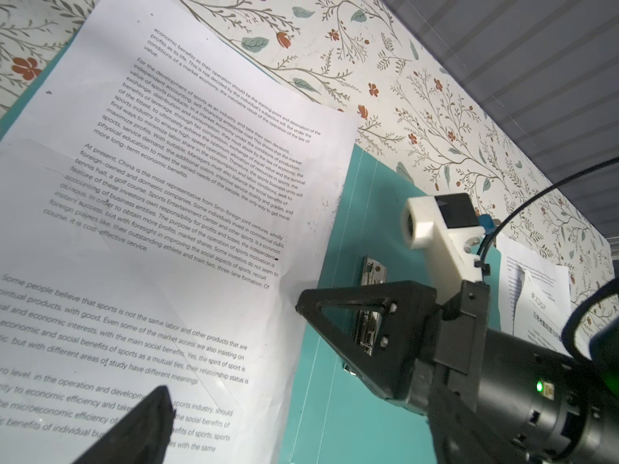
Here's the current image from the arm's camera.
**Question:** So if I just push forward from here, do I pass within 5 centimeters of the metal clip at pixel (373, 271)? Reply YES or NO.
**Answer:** NO

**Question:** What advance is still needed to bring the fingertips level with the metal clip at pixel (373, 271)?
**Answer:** 0.157 meters

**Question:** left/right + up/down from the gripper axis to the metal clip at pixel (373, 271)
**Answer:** right: 0.072 meters; down: 0.049 meters

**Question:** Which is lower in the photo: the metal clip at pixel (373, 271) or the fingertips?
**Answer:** the fingertips

